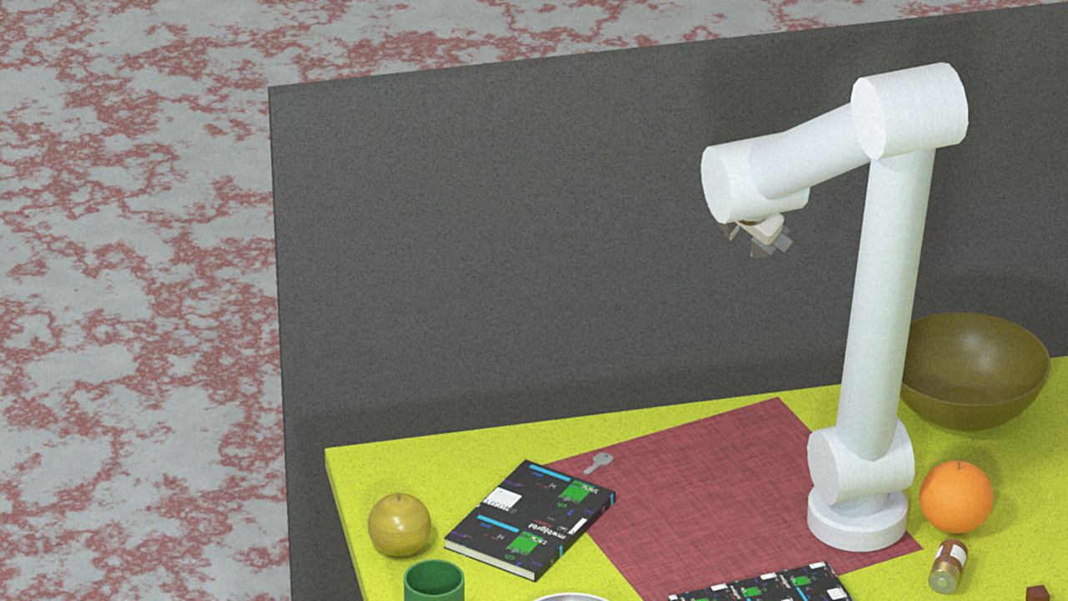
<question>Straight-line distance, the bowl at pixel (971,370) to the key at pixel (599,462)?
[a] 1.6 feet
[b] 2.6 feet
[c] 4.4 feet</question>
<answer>a</answer>
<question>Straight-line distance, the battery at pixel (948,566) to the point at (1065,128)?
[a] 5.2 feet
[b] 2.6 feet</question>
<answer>b</answer>
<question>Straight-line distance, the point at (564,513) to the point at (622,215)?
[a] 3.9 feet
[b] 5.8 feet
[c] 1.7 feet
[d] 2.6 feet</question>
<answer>c</answer>
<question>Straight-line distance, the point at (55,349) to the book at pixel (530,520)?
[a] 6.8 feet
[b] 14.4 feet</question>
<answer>a</answer>
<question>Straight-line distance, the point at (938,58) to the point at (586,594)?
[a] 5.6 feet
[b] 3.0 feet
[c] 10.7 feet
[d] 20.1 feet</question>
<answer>b</answer>
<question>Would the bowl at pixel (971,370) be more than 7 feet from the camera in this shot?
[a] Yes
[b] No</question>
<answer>a</answer>
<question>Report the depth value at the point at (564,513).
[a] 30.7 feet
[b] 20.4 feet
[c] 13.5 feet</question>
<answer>c</answer>
